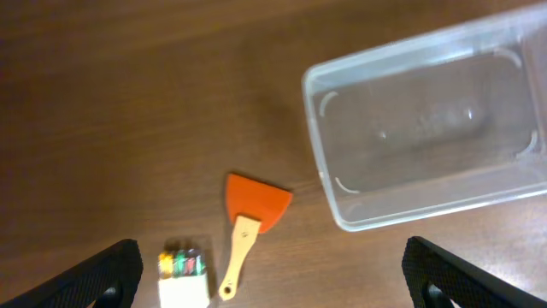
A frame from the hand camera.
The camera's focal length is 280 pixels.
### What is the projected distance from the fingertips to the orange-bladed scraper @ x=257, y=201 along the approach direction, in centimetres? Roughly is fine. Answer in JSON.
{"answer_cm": 26}

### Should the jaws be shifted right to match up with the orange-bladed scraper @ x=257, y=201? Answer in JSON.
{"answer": false}

